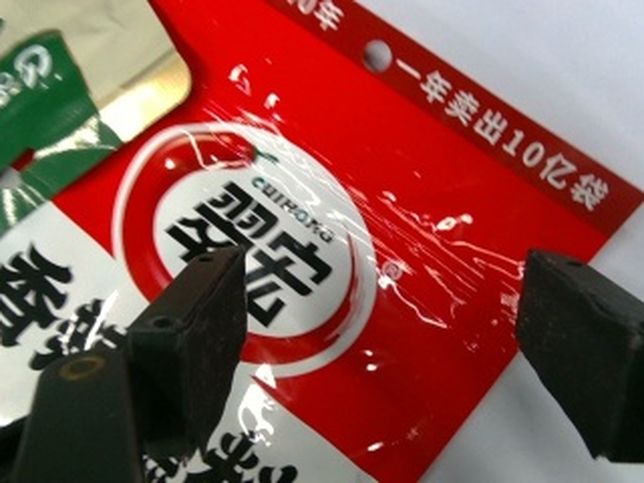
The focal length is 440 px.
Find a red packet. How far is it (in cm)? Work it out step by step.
Location: (339, 157)
Edge pixels: (113, 157), (455, 429)
Apparent size = sqrt((455 - 113)**2 + (429 - 157)**2) = 437 px
Actual size ~ 12.9 cm
Depth = focal length * actual size / apparent size = 440 * 12.9 / 437 = 13.0 cm
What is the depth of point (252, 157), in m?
0.132
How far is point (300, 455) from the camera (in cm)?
12.3
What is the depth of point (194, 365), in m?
0.067
